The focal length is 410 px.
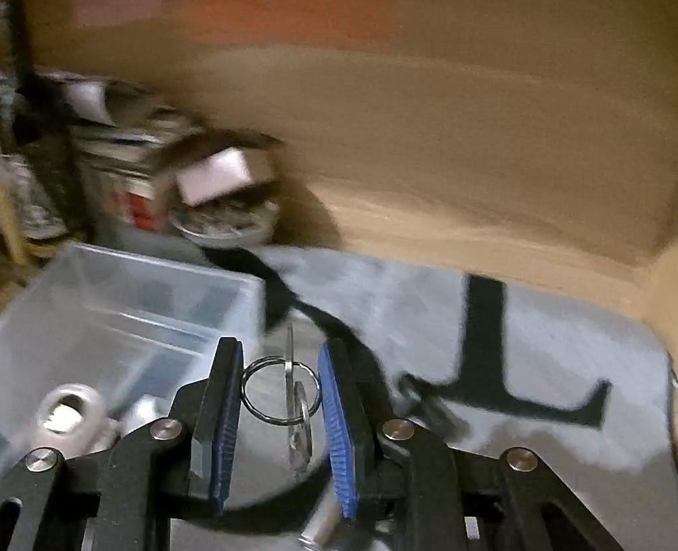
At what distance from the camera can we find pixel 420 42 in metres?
0.314

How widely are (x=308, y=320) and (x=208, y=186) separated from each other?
158 millimetres

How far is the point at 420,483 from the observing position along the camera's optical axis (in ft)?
0.216

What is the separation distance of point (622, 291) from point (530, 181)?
181mm

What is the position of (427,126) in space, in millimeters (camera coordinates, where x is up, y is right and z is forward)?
(137, 86, 360)

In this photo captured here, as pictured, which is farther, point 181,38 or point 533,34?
point 181,38

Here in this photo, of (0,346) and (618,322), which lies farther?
(618,322)

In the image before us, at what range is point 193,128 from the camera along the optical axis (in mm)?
380

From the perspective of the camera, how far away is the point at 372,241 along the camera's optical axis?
44.6cm

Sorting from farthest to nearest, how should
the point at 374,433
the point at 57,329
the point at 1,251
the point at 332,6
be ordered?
1. the point at 1,251
2. the point at 332,6
3. the point at 57,329
4. the point at 374,433

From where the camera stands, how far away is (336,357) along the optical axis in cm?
11.0

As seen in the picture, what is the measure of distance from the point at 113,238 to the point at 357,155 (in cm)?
26.0

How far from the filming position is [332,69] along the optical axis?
1.145ft

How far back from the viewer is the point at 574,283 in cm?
40.5

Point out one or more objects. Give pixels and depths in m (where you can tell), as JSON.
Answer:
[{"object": "metal cylinder", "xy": [321, 526], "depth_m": 0.201}, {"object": "keys", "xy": [298, 410]}, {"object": "key ring", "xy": [271, 387]}, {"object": "box", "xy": [129, 318], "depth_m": 0.307}]

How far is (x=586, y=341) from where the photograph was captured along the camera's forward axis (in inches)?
12.88

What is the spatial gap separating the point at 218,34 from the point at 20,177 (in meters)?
0.237

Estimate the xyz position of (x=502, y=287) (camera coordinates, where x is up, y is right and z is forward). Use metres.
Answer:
(-0.013, 0.161, 0.378)
